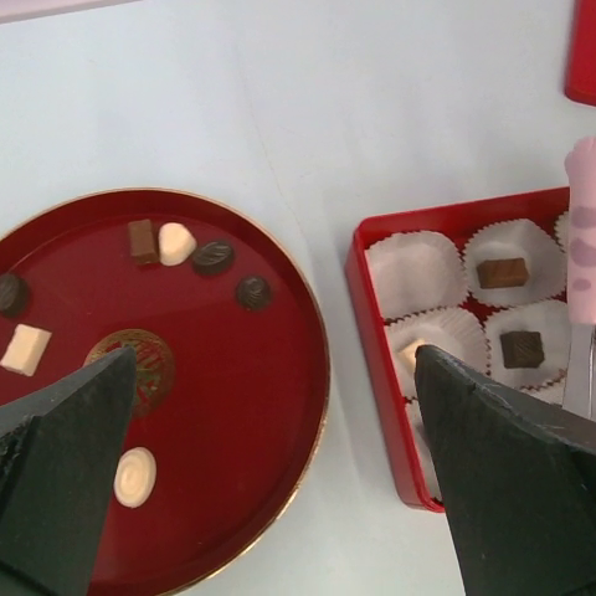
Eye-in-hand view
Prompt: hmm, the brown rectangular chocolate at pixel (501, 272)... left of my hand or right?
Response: Right for the brown rectangular chocolate at pixel (501, 272).

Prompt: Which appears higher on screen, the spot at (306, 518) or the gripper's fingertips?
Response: In the image, the gripper's fingertips appear higher than the spot at (306, 518).

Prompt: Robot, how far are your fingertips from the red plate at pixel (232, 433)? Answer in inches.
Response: It measures 9 inches.

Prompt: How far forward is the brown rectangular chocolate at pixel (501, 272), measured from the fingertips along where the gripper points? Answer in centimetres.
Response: 18 centimetres.

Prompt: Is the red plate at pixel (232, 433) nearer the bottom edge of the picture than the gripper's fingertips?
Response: Yes.

